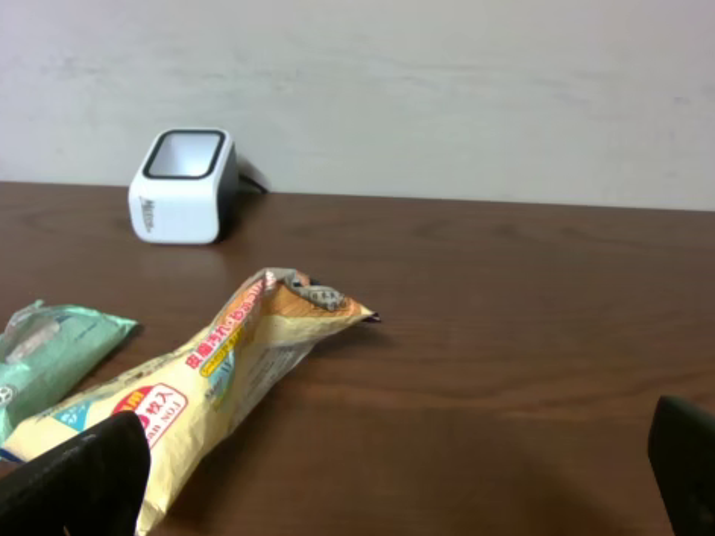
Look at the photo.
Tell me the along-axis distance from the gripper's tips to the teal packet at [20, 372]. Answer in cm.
Approx. 16.6 cm.
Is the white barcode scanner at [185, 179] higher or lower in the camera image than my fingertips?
Higher.
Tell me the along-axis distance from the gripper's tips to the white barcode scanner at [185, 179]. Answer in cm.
Approx. 39.8 cm.
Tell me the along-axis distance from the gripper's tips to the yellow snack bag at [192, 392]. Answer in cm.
Approx. 11.7 cm.
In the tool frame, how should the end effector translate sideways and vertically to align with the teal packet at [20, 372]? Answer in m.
Left 0.221 m / down 0.105 m.
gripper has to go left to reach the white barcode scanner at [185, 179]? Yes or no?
Yes.
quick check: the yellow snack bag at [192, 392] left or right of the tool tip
Left.
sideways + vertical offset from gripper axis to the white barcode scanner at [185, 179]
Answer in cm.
Left 20.0 cm / down 4.6 cm.
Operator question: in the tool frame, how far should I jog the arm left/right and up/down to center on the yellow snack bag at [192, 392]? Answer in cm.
Left 9.5 cm / down 7.9 cm.
